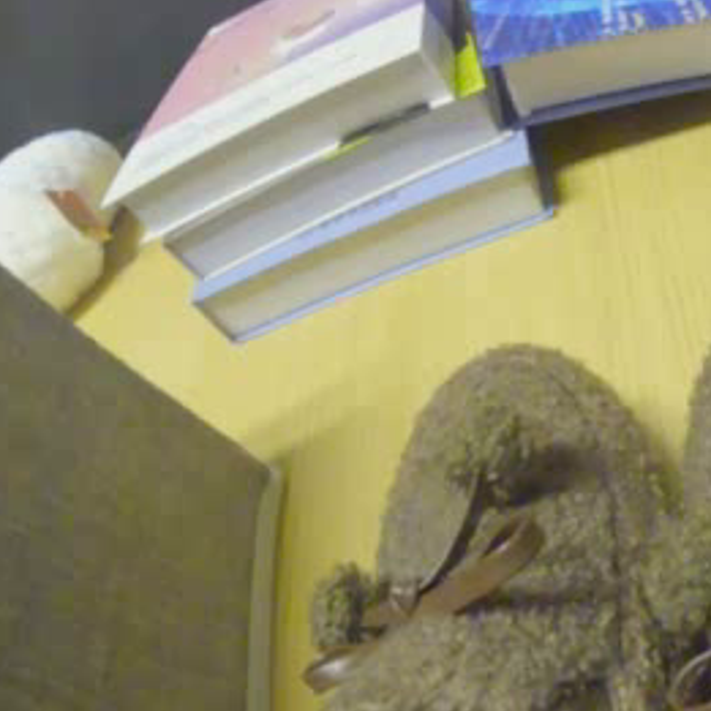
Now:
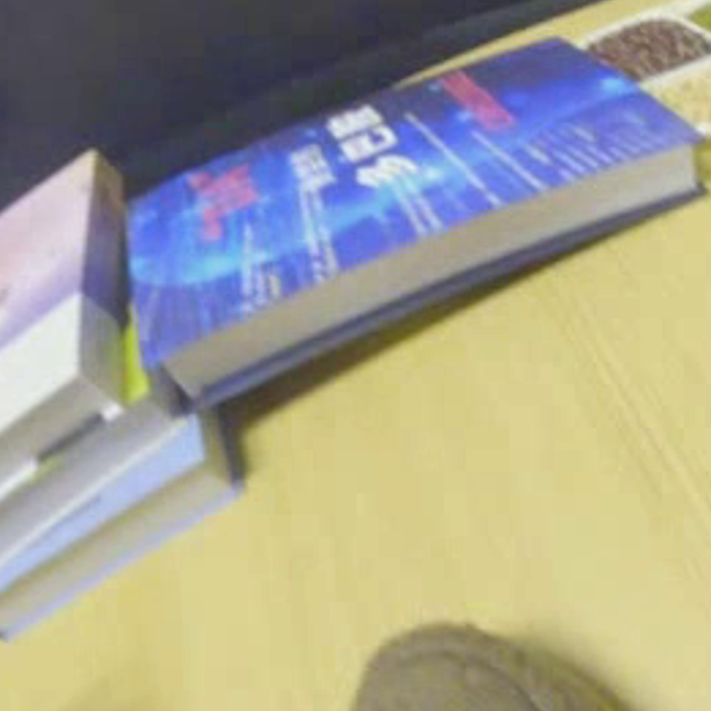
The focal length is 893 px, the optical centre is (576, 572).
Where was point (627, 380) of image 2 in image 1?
out of view
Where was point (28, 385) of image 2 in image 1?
[361, 60]
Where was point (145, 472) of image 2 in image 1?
[456, 173]
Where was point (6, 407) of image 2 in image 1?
[332, 76]
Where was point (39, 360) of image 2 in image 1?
[374, 44]
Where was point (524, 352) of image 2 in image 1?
out of view
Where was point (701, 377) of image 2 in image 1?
out of view
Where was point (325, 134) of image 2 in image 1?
out of view
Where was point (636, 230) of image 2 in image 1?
out of view
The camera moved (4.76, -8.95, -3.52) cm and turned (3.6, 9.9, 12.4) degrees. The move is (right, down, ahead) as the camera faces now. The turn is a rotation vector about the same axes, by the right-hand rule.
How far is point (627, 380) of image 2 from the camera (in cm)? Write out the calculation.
In image 1: out of view, so can't triangulate
Depth by eye ≈ 34.1 cm
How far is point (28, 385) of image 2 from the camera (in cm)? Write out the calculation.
In image 1: (361, 60)
Lens distortion: too large to triangulate
Depth by eye ≈ 31.6 cm
